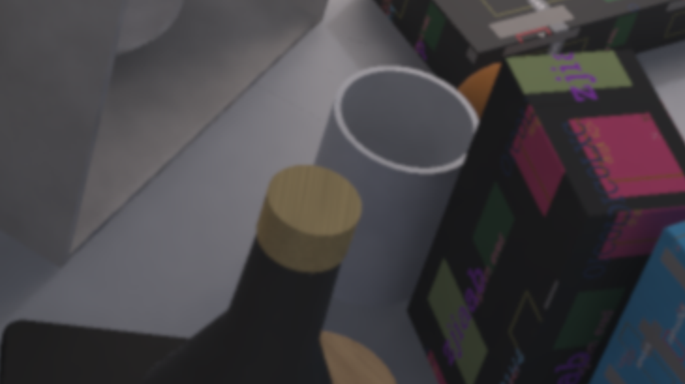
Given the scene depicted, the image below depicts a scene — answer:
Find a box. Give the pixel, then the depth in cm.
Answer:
(548, 244), 98.3 cm

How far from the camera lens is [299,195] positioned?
28.76 inches

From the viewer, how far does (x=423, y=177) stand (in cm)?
105.9

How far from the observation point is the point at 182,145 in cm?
115.9

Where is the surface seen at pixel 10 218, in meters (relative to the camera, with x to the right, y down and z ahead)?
(-0.154, 0.012, 1.091)

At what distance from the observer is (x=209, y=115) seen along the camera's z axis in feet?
3.866

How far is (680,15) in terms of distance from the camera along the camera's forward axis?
1293 millimetres

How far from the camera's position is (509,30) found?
4.027ft

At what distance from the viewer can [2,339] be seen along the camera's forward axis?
1046 millimetres

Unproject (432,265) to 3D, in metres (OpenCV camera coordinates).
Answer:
(0.042, 0.034, 1.091)

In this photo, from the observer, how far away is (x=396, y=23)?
49.74 inches
